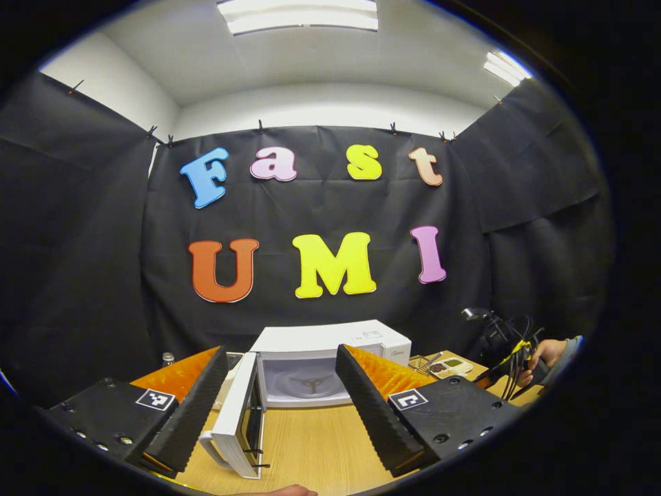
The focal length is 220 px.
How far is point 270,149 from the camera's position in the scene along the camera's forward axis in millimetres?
1018

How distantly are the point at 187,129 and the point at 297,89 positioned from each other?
1209mm

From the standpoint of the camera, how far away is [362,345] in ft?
1.639

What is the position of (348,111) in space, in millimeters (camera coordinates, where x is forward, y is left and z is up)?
(1652, -239, 1404)

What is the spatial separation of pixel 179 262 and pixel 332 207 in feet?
2.492

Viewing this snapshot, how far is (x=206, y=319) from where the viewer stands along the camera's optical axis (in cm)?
77.9

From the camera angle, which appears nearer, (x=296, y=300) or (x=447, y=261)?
(x=296, y=300)

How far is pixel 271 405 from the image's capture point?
445 mm

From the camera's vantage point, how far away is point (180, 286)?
0.785 meters

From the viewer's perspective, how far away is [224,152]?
964 millimetres

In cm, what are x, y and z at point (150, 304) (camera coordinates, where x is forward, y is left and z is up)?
(72.3, 80.4, -29.8)

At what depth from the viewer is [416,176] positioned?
1122mm

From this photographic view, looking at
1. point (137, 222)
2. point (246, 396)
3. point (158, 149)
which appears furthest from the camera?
point (158, 149)

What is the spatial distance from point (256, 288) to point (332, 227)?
45.2cm

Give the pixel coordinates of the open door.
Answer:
(238,420)

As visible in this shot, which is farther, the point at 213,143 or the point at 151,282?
the point at 213,143

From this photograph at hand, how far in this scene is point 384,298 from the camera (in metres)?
0.952

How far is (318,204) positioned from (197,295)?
719mm
